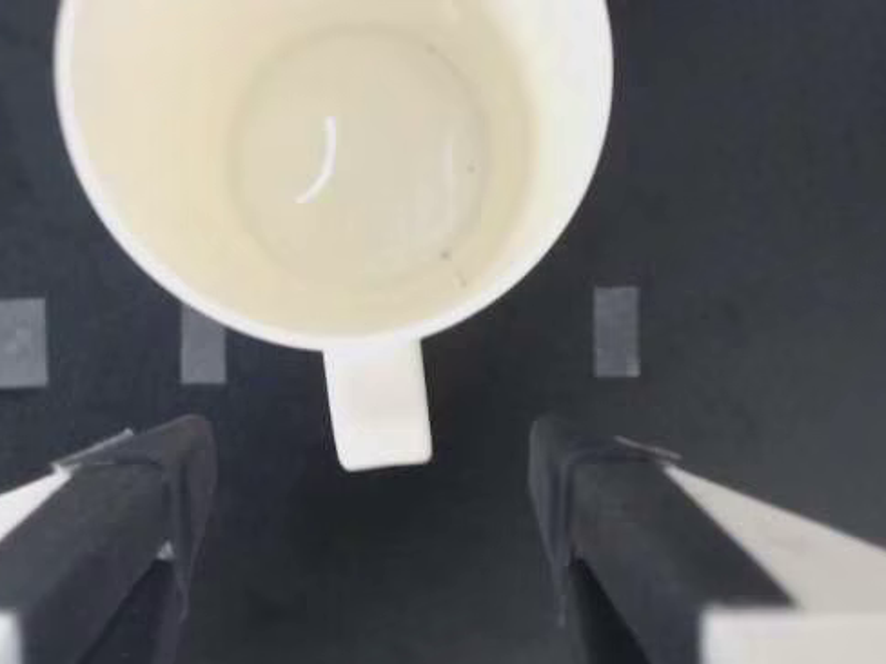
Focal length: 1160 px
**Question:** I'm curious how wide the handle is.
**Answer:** I'd say 0.6 inches.

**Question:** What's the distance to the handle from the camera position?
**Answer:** 6.9 inches or so.

